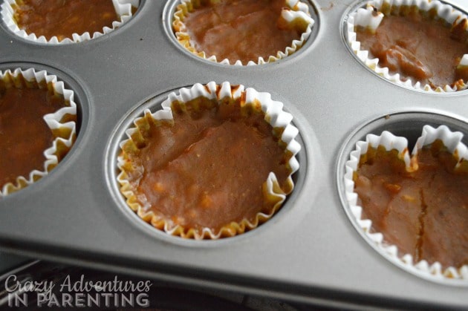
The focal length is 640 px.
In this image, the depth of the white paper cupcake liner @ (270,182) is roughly 21.9 centimeters.
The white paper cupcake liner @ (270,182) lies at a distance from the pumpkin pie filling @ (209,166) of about 2.7 centimeters.
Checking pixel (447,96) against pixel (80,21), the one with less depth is pixel (447,96).
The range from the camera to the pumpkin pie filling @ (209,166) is 23.4 centimeters.
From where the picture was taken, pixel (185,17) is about 28.1 centimeters away.
